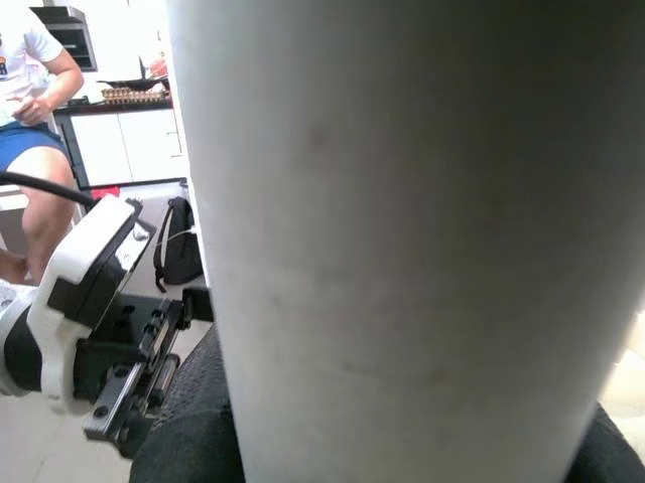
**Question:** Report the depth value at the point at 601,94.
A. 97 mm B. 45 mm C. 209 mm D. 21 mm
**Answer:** B. 45 mm

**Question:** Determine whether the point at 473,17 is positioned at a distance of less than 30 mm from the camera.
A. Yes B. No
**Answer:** B. No

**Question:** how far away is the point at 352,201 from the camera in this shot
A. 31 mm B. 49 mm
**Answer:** B. 49 mm

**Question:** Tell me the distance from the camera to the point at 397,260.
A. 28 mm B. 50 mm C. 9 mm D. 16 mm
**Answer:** B. 50 mm

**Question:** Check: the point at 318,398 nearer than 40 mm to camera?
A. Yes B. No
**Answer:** B. No

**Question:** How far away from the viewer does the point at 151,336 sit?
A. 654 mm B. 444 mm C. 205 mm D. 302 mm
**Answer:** C. 205 mm

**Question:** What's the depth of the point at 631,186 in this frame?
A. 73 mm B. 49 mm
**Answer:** B. 49 mm

